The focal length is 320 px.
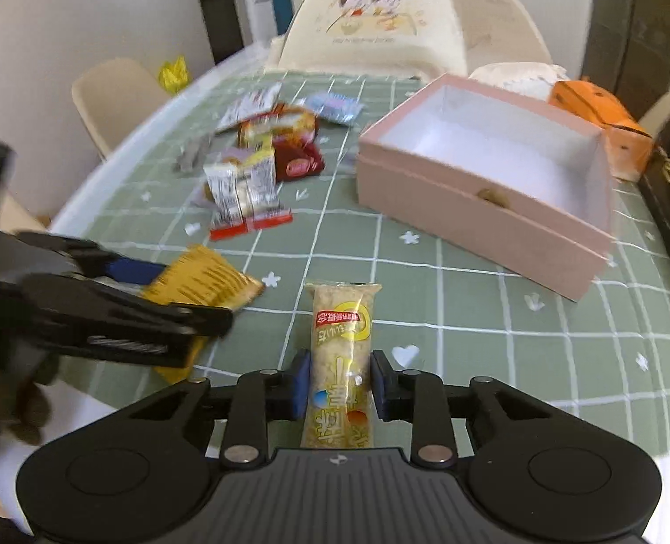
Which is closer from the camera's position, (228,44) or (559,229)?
(559,229)

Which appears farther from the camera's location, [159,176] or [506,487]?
[159,176]

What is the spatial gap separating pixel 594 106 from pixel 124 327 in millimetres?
495

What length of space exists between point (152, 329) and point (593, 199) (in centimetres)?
34.8

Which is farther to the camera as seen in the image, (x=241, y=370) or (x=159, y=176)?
(x=159, y=176)

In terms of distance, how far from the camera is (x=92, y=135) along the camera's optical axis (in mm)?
844

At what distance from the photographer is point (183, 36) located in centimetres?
204.6

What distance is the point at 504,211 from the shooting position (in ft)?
0.64

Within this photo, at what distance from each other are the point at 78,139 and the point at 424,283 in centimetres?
206.9

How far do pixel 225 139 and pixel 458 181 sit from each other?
0.31 m

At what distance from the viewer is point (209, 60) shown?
253.0 cm

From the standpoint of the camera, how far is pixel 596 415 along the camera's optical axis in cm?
14.6

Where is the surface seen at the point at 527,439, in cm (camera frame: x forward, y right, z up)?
(5.4, 4.0, -3.5)

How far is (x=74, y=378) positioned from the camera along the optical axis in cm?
19.4

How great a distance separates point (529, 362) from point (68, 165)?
2.12 m

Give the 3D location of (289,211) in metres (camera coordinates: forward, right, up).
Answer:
(0.280, -0.039, 0.052)

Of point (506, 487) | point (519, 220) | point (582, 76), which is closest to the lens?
point (506, 487)

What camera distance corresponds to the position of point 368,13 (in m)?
0.45

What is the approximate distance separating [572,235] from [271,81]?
0.54 metres

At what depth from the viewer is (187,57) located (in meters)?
2.17

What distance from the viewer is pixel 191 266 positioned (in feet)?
0.68

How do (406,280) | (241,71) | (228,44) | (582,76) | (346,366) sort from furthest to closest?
(228,44), (582,76), (241,71), (406,280), (346,366)

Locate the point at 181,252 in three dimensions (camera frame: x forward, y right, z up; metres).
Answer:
(0.266, -0.134, 0.018)
